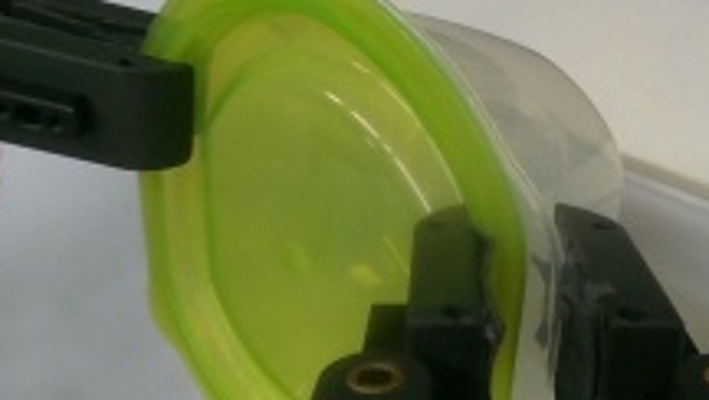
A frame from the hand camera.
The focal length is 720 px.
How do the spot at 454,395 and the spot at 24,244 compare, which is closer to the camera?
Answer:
The spot at 454,395 is in front.
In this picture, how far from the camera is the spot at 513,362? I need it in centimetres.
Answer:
The spot at 513,362 sits about 10.1 centimetres away.
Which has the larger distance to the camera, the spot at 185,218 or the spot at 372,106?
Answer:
The spot at 185,218 is farther.
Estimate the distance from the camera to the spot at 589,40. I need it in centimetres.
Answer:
The spot at 589,40 sits about 26.0 centimetres away.
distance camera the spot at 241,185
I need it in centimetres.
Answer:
Its depth is about 15.4 centimetres.
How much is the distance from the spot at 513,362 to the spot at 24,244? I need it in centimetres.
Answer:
Just about 32.6 centimetres.
